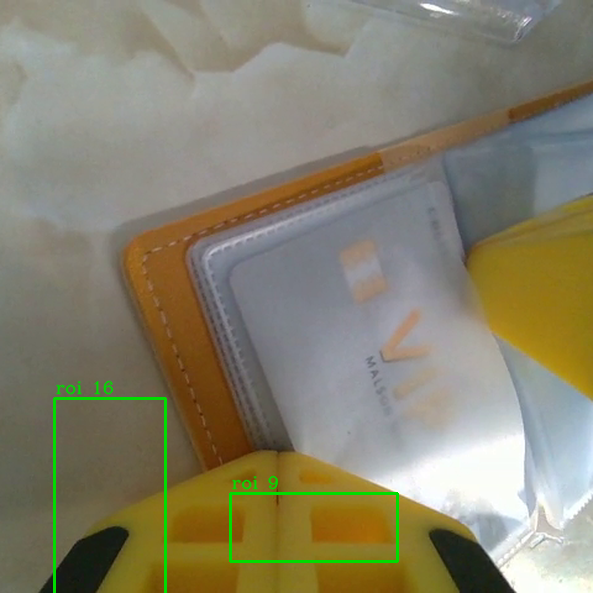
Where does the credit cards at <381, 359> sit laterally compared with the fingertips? It's 2.1 centimeters right.
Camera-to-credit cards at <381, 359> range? Around 9.9 centimeters.
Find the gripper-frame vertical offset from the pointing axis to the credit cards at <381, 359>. You need 1.8 centimeters up.
